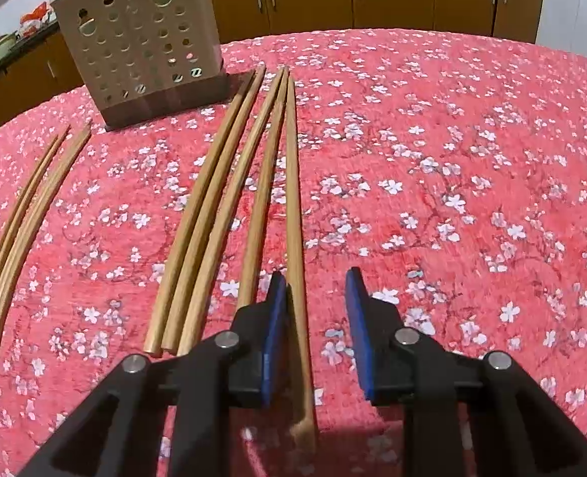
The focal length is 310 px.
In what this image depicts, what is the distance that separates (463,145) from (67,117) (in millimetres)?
432

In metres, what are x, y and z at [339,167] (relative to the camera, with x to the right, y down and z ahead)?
(0.026, -0.041, 0.175)

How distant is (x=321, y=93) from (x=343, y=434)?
0.232 m

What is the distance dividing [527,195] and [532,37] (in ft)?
6.304

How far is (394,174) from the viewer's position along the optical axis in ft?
0.546

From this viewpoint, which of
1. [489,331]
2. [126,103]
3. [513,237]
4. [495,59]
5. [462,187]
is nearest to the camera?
[489,331]

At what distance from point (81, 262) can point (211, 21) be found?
7.99 inches

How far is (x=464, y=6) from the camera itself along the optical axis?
1015 mm

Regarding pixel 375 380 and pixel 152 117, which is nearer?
pixel 375 380

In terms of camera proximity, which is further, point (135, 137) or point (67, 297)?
point (135, 137)

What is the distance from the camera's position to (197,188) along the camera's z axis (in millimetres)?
171

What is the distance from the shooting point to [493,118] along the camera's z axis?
7.43 inches

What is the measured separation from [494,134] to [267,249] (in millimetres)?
177

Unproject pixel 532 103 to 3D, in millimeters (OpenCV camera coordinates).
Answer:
(223, -121, 203)

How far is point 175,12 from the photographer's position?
174 millimetres

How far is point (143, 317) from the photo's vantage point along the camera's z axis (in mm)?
133

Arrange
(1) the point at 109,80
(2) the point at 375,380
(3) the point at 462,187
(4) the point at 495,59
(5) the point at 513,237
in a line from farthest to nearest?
1. (4) the point at 495,59
2. (1) the point at 109,80
3. (3) the point at 462,187
4. (5) the point at 513,237
5. (2) the point at 375,380

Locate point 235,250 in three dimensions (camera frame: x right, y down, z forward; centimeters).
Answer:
(-2.9, 0.6, 15.0)

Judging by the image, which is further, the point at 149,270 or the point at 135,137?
the point at 135,137

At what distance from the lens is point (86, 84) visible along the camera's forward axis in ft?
0.678

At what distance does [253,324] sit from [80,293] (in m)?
0.122

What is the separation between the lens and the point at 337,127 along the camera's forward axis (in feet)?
0.650

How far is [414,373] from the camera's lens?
0.068m
